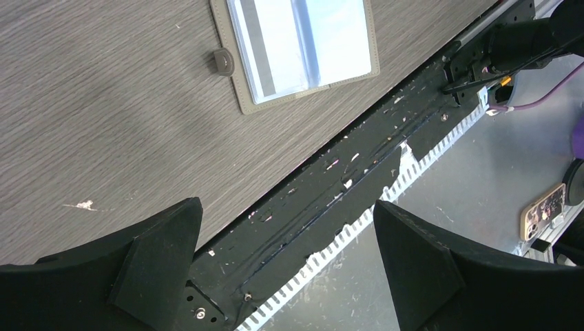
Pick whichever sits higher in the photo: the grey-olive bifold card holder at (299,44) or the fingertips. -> The grey-olive bifold card holder at (299,44).
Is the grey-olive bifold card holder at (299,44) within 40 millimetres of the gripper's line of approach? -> Yes.
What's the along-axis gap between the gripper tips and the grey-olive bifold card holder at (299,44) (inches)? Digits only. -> 7.5
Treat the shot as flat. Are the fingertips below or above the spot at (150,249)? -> Above.
